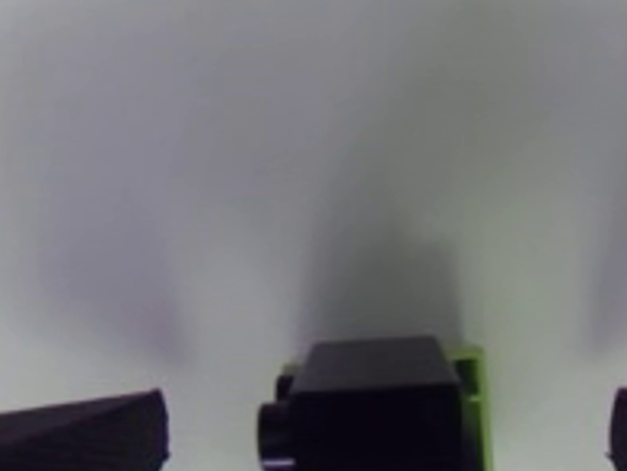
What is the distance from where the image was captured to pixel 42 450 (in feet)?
0.232

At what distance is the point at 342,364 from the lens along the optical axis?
0.090m

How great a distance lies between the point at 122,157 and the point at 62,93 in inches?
0.77

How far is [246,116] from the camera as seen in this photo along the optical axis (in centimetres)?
13.7

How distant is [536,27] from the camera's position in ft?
0.442

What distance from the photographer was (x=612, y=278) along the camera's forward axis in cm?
13.1

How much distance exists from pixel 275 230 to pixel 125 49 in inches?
1.90

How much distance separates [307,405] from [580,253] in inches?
2.96

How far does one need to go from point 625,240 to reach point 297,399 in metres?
0.082

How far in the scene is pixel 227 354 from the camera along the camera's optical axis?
135mm

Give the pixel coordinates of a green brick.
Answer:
[472, 428]

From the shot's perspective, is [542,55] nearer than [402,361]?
No

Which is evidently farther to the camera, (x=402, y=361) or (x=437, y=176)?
(x=437, y=176)

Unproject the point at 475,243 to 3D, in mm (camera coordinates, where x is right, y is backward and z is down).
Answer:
(30, -133, 2)

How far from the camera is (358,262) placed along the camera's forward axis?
0.134 meters

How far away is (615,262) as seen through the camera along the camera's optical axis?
0.131 m

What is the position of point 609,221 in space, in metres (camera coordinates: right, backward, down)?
(0.057, -0.131, -0.003)
